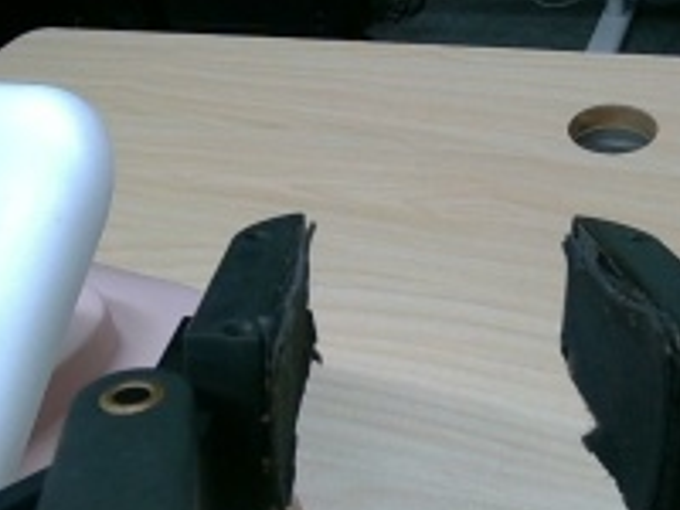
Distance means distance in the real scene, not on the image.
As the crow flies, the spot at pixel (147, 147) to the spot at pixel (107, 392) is forty-five centimetres.
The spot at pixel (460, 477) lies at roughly twenty-nine centimetres from the camera.
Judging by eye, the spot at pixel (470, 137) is forty-four centimetres from the camera.
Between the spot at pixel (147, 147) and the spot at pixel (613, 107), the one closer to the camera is the spot at pixel (613, 107).
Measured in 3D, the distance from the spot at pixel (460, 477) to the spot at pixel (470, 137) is twenty-two centimetres.
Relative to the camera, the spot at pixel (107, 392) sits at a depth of seven centimetres.
